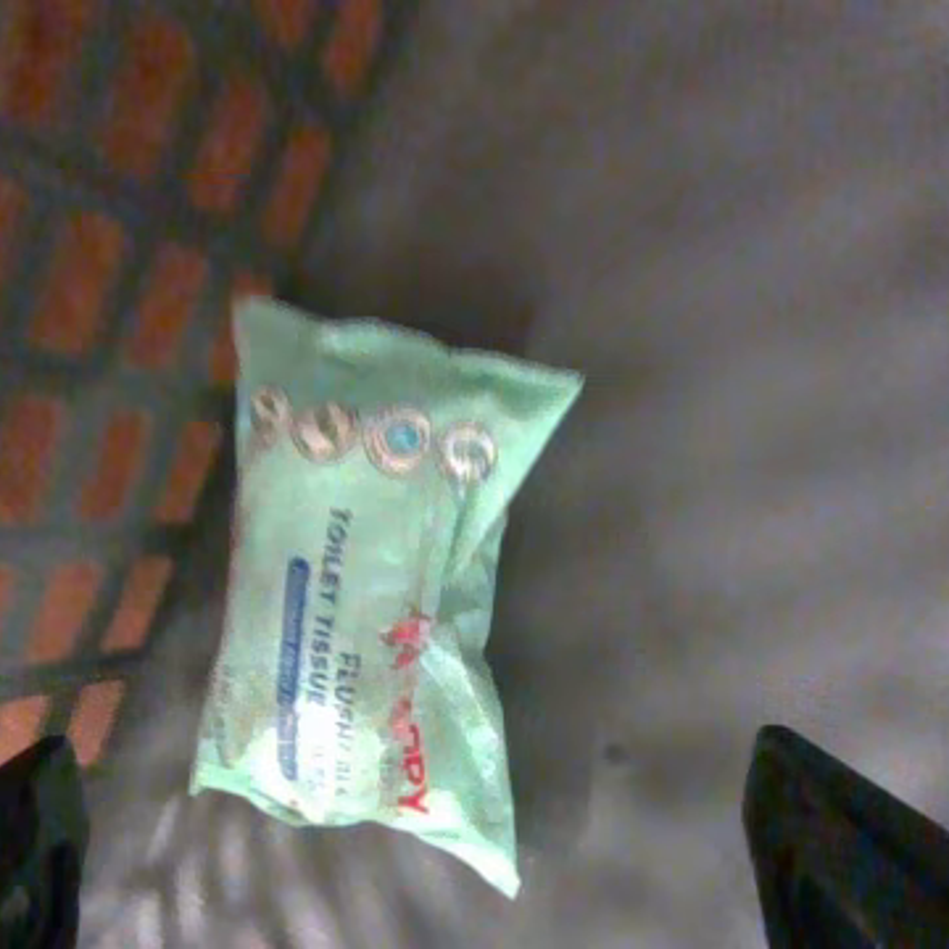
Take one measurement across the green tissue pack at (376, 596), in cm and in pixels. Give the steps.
Physical span ≈ 10.4 cm
Endpoints: (347, 827), (410, 330)
Span in pixels = √((410 - 347)² + (827 - 330)²) = 501 px
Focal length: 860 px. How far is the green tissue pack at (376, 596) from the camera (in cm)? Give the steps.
Distance from the camera = focal length · physical span / span in pixels = 860 · 10.4 / 501 = 17.9 cm
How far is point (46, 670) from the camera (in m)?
0.194
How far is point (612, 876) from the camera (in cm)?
19.0
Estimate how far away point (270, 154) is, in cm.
18.2
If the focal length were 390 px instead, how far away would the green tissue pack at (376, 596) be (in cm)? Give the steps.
Distance from the camera = focal length · physical span / span in pixels = 390 · 10.4 / 501 = 8.1 cm
